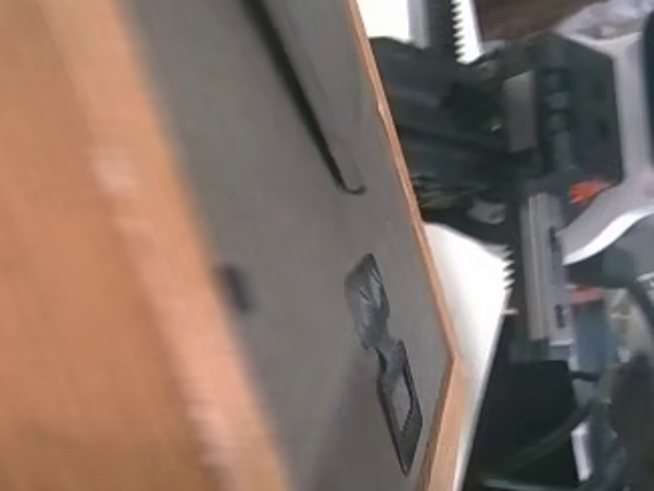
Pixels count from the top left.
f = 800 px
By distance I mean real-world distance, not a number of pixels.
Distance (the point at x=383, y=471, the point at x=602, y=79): 5.5 in.
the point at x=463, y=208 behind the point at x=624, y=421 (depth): 4.5 in.
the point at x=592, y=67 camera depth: 8.0 in.
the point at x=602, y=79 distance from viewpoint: 7.9 in.
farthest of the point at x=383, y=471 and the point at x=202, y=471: The point at x=383, y=471.
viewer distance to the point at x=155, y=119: 2.2 in.
